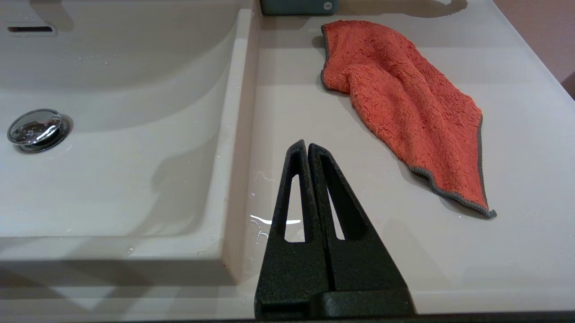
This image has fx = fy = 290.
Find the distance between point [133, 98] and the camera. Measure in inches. 15.9 in
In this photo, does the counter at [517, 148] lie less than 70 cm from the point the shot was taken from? Yep
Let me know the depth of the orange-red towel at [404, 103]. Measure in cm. 30.4 cm
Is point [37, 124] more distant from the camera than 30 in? Nope
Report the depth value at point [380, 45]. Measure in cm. 33.8 cm
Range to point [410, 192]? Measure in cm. 26.1 cm
